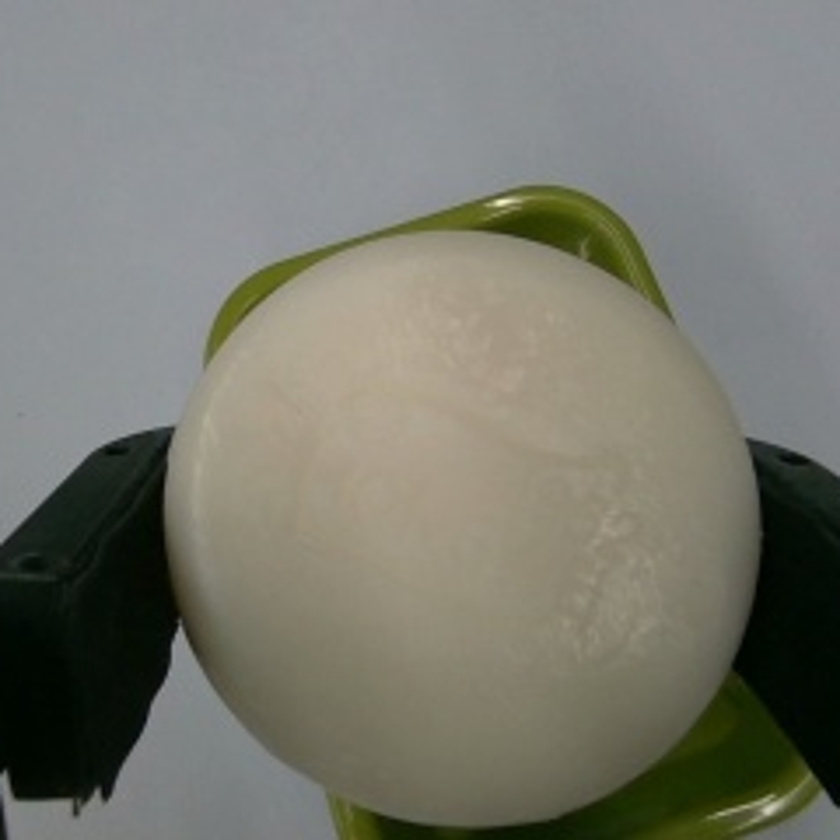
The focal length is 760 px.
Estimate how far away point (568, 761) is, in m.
0.07
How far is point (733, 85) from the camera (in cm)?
20.8
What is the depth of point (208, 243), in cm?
20.1
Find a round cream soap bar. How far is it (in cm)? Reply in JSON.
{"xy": [463, 498], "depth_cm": 7.2}
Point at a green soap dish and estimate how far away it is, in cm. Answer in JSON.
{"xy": [729, 782], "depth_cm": 13.5}
